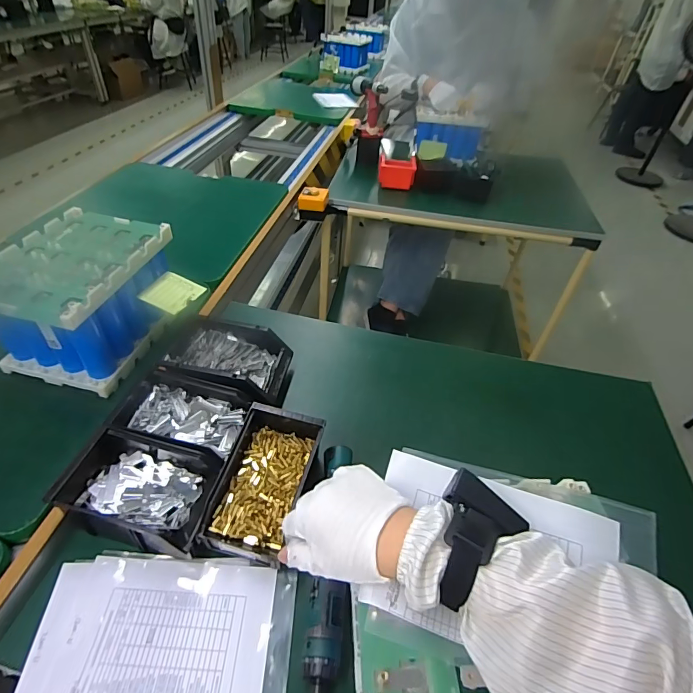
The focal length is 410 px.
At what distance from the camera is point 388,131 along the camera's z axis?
1.674m

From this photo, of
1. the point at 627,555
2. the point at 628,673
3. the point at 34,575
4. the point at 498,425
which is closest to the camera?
the point at 628,673

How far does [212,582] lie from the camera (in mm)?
483

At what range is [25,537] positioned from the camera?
46.9 cm

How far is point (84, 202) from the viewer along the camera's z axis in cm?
107.3

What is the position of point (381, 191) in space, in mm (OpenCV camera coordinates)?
(110, -495, 1305)

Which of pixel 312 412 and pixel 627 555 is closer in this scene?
pixel 627 555

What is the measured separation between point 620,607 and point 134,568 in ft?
1.566

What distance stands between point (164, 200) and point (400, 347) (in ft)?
2.868

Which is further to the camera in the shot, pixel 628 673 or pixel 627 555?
pixel 627 555

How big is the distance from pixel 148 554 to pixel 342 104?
1874 millimetres

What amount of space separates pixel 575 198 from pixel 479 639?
1.394m

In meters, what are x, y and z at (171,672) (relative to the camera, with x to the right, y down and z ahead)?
(-0.176, 0.325, 0.424)

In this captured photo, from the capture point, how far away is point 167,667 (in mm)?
426

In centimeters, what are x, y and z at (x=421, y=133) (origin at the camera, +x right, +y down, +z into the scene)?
(25.9, -74.3, 142.0)

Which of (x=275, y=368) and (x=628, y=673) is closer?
(x=628, y=673)

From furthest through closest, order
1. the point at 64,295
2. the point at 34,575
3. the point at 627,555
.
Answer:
the point at 64,295 → the point at 34,575 → the point at 627,555

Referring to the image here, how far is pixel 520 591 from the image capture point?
29.7 cm

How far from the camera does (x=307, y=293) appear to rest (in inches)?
61.66

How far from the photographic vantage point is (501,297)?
6.107 feet

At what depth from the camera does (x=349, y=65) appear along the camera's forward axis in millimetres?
2227

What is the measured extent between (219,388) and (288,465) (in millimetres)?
154

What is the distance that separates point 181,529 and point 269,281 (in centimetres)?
108.4
